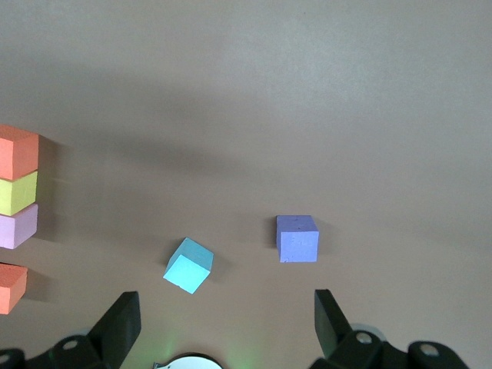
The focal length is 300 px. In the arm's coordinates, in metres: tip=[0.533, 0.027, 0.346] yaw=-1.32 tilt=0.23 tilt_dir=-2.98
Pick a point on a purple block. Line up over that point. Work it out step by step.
Purple block: pixel (297, 234)
Going straight down, the gripper lands at: (242, 150)
Gap right in the image ~ 0.088 m
Gap up in the image ~ -0.127 m
Image right, in the arm's axes = (cos(yaw), sin(yaw)) = (cos(-1.32), sin(-1.32)) = (0.248, -0.969)
Image up, in the arm's axes = (-sin(yaw), cos(yaw)) = (0.969, 0.248)
Move = gap right * image right + gap up * image up = 0.088 * (0.248, -0.969) + (-0.127) * (0.969, 0.248) = (-0.101, -0.117) m
New position = tip + move = (0.533, 0.027) + (-0.101, -0.117) = (0.432, -0.090) m
Distance to move = sqrt((-0.101)**2 + (-0.117)**2) = 0.155 m
Lined up before the move (within 0.02 m)? 0.155 >= 0.02, so no
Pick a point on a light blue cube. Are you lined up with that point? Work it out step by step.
Light blue cube: pixel (188, 268)
Going straight down, the gripper lands at: (242, 150)
Gap right in the image ~ -0.094 m
Gap up in the image ~ -0.192 m
Image right, in the arm's axes = (cos(yaw), sin(yaw)) = (cos(-1.32), sin(-1.32)) = (0.248, -0.969)
Image up, in the arm's axes = (-sin(yaw), cos(yaw)) = (0.969, 0.248)
Move = gap right * image right + gap up * image up = -0.094 * (0.248, -0.969) + (-0.192) * (0.969, 0.248) = (-0.209, 0.043) m
New position = tip + move = (0.533, 0.027) + (-0.209, 0.043) = (0.324, 0.070) m
Distance to move = sqrt((-0.209)**2 + 0.043**2) = 0.213 m
Lined up (within 0.02 m)? 0.213 >= 0.02, so no
